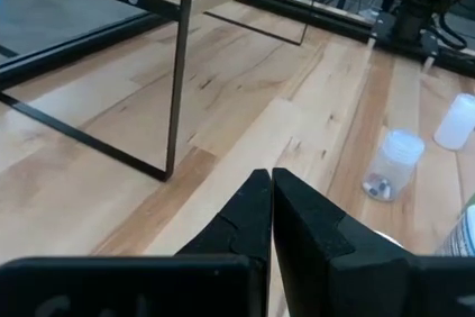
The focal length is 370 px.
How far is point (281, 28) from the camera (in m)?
0.682
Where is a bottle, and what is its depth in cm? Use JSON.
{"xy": [401, 151], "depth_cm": 30.6}
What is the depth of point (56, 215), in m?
0.259
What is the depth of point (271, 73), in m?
0.516
